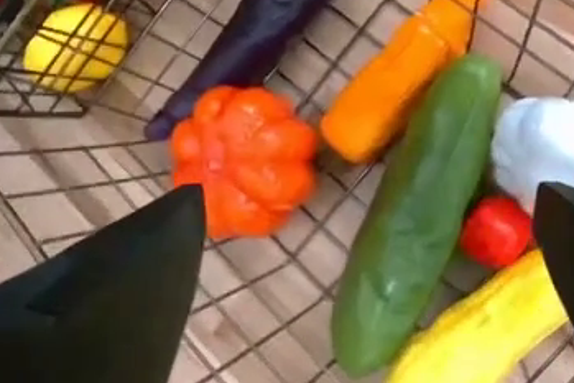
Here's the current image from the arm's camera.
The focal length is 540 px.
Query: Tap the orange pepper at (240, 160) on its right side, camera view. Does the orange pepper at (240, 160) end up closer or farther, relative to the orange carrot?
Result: Farther.
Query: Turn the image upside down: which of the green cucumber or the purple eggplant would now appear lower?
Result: The purple eggplant.
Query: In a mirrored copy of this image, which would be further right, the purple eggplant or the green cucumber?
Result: The purple eggplant.
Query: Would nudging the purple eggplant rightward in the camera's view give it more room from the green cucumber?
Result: No.
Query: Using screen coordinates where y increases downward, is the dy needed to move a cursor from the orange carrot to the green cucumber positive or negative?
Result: Positive.
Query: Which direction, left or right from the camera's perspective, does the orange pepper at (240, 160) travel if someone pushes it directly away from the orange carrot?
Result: Left.
